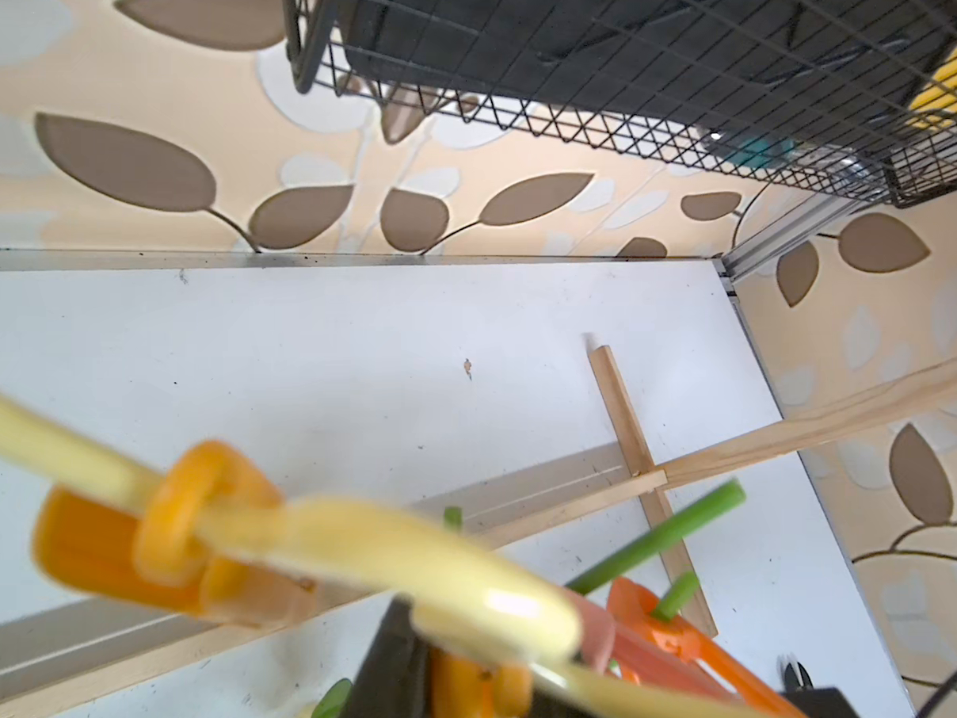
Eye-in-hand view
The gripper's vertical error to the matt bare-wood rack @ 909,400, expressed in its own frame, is 4.4 in down.
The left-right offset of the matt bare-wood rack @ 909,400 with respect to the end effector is 11.3 in to the right.
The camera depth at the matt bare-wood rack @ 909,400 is 13.7 in.
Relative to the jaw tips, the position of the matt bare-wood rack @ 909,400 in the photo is higher.
